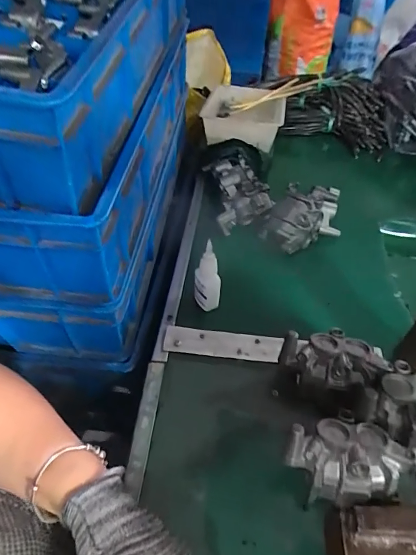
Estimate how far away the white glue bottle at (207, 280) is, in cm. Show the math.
Opposite edges: (208, 239), (208, 312)
Actual size ≈ 8.8 cm
Size in the image = 312 − 239 = 73 px
Focal length ≈ 380 px
Distance = focal length × actual size / size in the image = 380 × 8.8 / 73 = 45.8 cm
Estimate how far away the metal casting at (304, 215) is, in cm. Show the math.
Opposite edges: (259, 232), (340, 232)
Actual size ≈ 12.5 cm
Size in the image = 340 − 259 = 81 px
Distance = focal length × actual size / size in the image = 380 × 12.5 / 81 = 58.6 cm
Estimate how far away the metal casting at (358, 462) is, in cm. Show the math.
Opposite edges: (284, 462), (415, 462)
Actual size ≈ 11.9 cm
Size in the image = 415 − 284 = 131 px
Distance = focal length × actual size / size in the image = 380 × 11.9 / 131 = 34.5 cm
